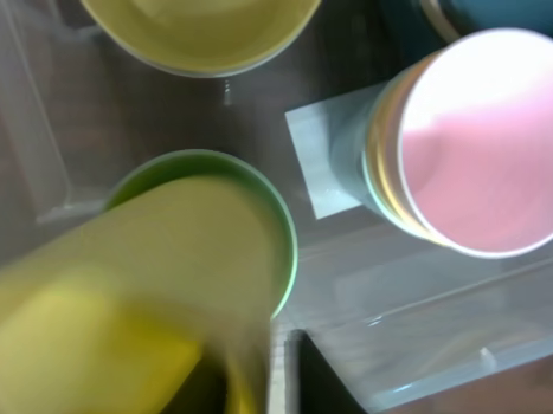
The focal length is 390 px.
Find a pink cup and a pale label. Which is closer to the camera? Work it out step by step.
Pink cup: at (499, 141), depth ≈ 17.1 cm
Pale label: at (316, 154), depth ≈ 24.7 cm
Compare the depths: 17.1 < 24.7
Closer to the camera: pink cup
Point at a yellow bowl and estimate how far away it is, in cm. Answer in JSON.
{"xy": [192, 28], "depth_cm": 20.8}
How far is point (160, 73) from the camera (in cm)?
23.5
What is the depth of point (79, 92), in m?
0.23
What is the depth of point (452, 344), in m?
0.28
